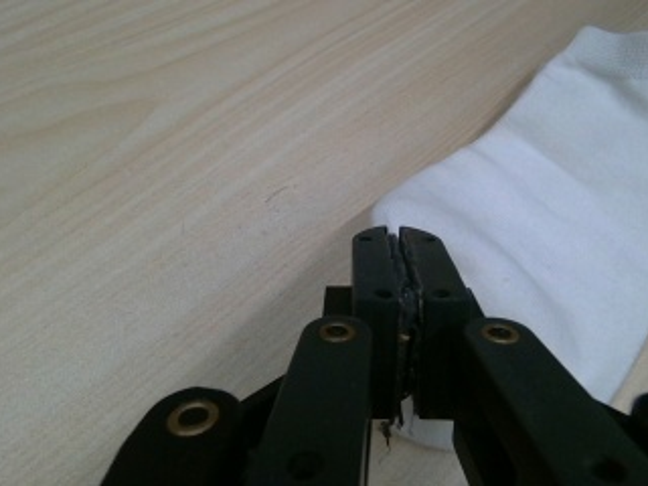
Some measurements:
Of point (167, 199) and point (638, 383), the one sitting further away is point (167, 199).
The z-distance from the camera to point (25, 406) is 116 millimeters.
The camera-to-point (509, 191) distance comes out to 146 millimeters.
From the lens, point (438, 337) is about 77 millimeters away.
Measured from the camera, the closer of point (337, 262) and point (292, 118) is point (337, 262).
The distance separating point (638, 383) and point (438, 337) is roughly 85 millimeters.
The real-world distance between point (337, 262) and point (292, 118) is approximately 61 millimeters.
